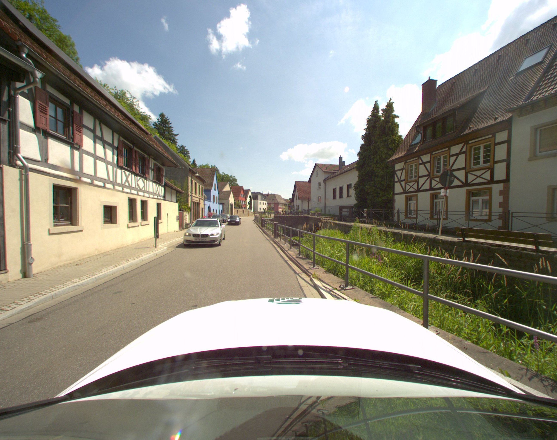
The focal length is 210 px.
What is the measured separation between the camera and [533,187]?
32.5 feet

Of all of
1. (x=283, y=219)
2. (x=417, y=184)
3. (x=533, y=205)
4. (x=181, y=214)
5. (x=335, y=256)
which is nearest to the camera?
(x=335, y=256)

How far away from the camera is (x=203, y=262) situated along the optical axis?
7.13 meters

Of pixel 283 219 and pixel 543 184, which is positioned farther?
pixel 283 219

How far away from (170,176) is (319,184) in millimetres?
25697

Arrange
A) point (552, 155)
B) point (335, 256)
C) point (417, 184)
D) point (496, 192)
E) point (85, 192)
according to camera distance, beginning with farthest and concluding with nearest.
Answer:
point (417, 184)
point (496, 192)
point (552, 155)
point (85, 192)
point (335, 256)

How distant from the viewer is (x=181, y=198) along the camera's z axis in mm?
23425

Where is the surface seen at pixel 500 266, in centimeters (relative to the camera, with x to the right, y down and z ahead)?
(567, 122, 542)

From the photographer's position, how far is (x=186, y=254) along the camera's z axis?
8.54 metres

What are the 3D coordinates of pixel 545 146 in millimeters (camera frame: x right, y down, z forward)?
(12202, -3302, 9674)

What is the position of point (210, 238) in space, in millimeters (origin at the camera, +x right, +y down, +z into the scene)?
(-3721, 1001, 10831)

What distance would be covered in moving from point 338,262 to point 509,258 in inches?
176

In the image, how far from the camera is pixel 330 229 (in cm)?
1320

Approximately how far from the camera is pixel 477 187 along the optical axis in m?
12.1

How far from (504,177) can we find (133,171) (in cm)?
1937

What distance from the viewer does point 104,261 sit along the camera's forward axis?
22.3ft

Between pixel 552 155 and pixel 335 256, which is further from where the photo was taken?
pixel 552 155

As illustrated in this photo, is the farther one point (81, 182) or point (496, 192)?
point (496, 192)

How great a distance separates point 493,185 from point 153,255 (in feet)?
56.5

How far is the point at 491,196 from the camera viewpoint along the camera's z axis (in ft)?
37.7

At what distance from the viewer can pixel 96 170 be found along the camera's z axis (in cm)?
782

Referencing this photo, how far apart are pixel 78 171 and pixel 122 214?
8.97ft

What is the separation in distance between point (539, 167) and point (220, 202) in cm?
5873
